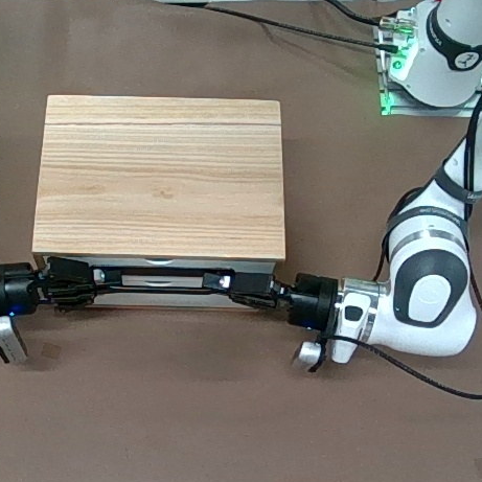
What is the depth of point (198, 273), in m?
0.960
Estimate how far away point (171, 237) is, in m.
0.937
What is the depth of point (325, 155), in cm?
123.2
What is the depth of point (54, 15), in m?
1.327
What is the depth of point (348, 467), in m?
1.048
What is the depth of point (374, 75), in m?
1.287
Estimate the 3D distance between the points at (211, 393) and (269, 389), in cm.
9.2
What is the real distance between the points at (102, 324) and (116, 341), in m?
0.036
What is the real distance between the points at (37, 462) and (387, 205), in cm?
74.0
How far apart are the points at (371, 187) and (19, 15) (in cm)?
75.5
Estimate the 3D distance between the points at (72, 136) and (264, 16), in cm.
57.4
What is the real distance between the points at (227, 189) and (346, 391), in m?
0.380
